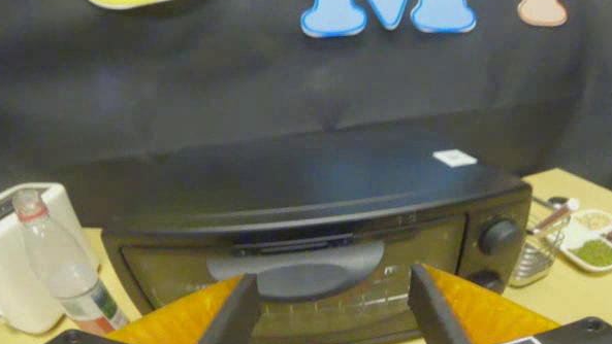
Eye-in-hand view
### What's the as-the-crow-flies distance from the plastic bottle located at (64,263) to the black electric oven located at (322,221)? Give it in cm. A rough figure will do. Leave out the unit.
25

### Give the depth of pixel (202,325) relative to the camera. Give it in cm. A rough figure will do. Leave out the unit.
10

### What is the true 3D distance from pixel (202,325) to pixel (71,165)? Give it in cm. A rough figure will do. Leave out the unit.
65

